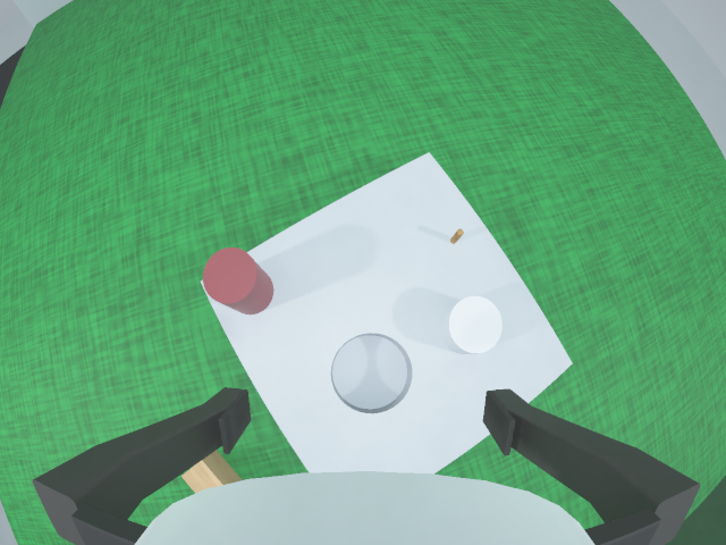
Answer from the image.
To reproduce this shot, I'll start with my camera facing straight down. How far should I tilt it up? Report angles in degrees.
14
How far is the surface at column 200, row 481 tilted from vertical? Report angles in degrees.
90
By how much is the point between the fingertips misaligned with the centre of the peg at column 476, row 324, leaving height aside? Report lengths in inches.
3.2
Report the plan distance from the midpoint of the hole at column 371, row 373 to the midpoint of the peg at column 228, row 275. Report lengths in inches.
3.9
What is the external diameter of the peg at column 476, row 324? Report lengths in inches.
1.4
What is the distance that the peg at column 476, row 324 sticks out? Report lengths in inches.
0.9
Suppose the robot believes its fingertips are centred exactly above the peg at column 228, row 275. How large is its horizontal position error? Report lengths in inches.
3.9
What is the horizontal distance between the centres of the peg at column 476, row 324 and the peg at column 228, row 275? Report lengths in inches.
5.8
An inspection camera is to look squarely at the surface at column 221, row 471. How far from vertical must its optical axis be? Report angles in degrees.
90
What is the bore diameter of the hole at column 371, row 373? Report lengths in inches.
2.1
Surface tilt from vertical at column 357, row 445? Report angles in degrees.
90
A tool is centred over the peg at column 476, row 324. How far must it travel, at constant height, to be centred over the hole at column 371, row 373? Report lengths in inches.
2.7
